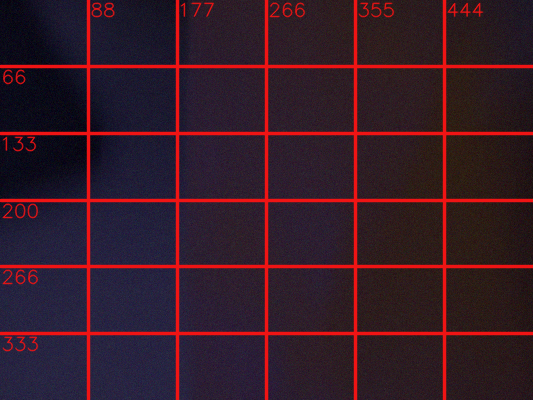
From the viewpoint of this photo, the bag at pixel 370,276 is 130 mm away.
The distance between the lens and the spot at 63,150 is 484 mm.
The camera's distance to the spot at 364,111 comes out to 120 mm.
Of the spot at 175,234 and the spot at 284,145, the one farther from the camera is the spot at 175,234.
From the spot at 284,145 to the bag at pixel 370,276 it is 26 mm.
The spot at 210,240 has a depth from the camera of 189 mm.
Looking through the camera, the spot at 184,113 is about 530 mm away.
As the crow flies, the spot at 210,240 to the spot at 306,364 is 39 mm.
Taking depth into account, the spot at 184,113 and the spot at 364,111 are 417 mm apart.
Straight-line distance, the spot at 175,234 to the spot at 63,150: 79 mm.
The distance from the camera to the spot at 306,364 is 161 mm.
